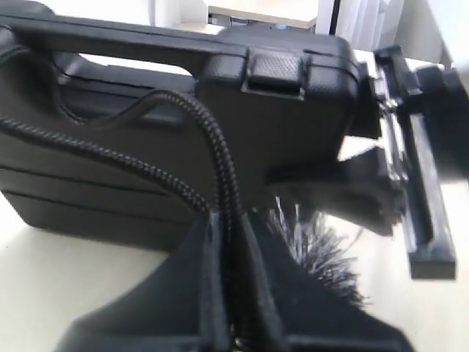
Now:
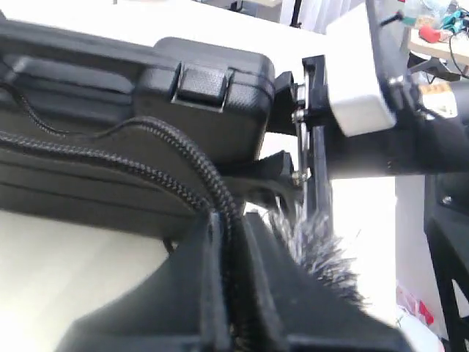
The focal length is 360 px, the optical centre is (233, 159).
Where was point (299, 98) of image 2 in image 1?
[378, 92]
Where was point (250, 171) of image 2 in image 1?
[333, 172]
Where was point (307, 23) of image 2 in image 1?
hidden
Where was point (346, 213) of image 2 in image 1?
hidden
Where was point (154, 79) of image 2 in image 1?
[220, 67]
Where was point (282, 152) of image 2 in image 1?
[375, 148]
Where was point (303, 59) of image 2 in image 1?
[375, 51]
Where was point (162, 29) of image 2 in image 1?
hidden
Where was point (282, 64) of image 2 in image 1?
hidden
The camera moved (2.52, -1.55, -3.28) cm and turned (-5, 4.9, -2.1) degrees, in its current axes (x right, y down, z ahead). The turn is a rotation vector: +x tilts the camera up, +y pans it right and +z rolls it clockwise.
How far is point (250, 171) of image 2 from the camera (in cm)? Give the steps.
In image 1: (333, 172)
Lens distortion: small
With the camera's turn undone = (333, 172) rotated by (5, -4.9, 2.1) degrees = (301, 144)
Parallax in x = 301 - 250 = 51 px
Pixels from centre = 301 - 233 = 68 px
Depth = (focal length * move right - pixels from centre * move ahead) / parallax = (360 * 2.52 - 68 * (-3.28)) / 51 = (907.2 - (-223.04)) / 51 = 1130.24 / 51 = 22.2 cm
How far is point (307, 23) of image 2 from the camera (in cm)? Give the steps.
In image 1: hidden, so can't triangulate
Estimated depth ~ 124.3 cm
